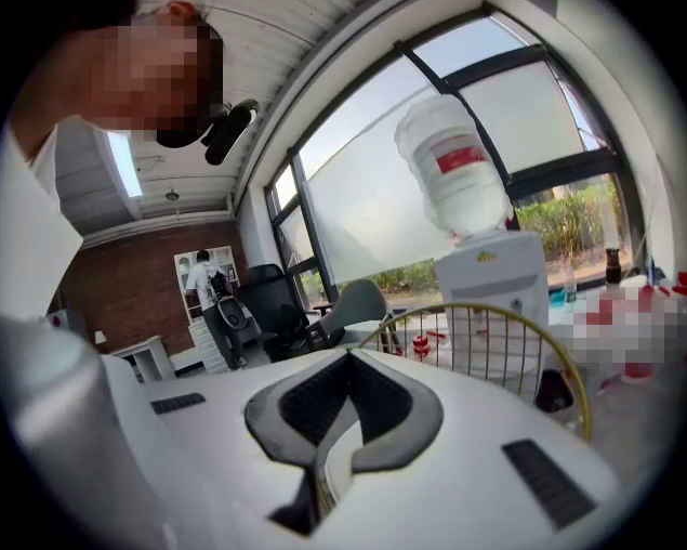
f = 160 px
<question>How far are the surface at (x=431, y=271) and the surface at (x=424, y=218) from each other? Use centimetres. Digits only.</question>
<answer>37.7</answer>
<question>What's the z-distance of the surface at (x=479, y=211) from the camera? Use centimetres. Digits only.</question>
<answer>34.2</answer>
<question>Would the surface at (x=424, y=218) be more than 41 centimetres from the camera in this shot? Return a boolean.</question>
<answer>True</answer>
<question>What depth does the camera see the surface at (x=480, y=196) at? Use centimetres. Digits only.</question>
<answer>32.2</answer>
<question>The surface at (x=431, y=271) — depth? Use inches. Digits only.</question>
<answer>42.3</answer>
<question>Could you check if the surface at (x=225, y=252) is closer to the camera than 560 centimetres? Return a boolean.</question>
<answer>True</answer>
